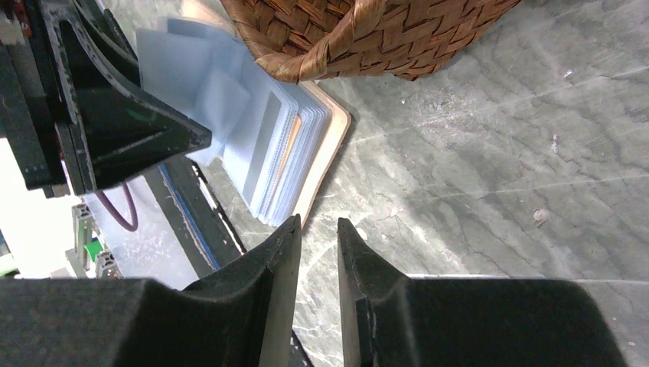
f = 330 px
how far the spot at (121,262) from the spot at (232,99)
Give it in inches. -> around 23.2 in
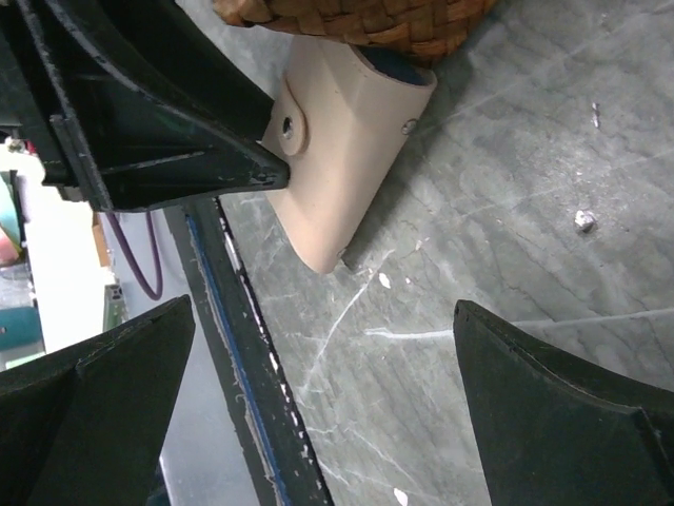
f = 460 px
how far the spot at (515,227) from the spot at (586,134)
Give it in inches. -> around 1.4 in
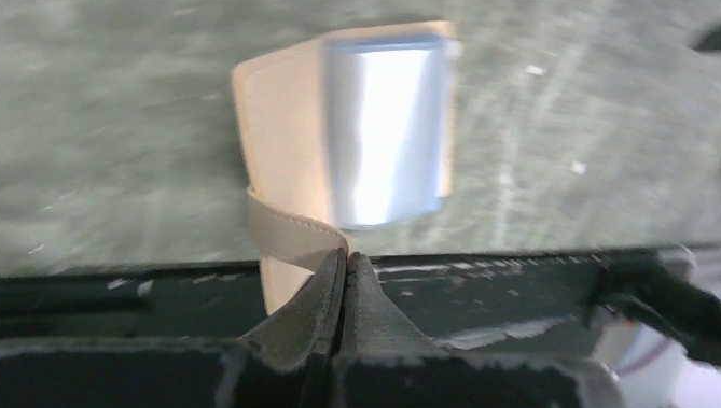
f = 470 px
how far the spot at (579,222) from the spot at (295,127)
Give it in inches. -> around 11.4 in
